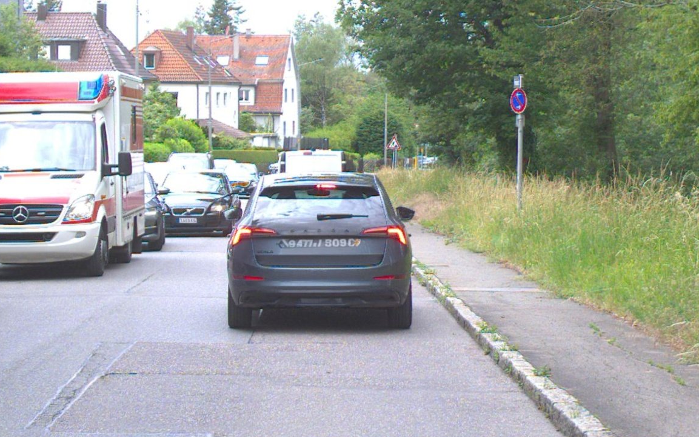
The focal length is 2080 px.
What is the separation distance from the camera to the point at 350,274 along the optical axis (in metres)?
18.1

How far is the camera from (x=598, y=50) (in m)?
45.0

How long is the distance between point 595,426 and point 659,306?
298 inches

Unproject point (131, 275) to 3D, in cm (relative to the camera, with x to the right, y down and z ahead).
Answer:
(-290, 75, 2773)

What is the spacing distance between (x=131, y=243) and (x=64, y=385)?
49.5 feet

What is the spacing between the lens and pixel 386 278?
1818 centimetres

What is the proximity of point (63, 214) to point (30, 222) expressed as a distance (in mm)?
462

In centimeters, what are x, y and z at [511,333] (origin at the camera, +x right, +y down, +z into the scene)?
(138, 97, 1767)

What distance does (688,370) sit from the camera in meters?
14.9

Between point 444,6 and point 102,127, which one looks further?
point 444,6

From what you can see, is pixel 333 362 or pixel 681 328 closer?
pixel 333 362

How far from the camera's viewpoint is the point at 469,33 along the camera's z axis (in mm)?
55853

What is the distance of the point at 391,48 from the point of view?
191ft

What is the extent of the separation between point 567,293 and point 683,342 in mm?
6334

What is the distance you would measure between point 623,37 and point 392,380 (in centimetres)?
3309

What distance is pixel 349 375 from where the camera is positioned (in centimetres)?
1525

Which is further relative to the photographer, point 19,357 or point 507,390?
point 19,357

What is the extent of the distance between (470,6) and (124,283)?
30.0 metres

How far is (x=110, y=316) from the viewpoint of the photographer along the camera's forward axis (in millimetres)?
20542

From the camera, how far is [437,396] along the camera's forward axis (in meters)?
13.9

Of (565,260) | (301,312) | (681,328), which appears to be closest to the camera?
(681,328)

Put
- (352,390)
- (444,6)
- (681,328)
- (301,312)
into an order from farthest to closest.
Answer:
(444,6)
(301,312)
(681,328)
(352,390)

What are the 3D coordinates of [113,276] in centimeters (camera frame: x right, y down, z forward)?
(-316, 77, 2774)
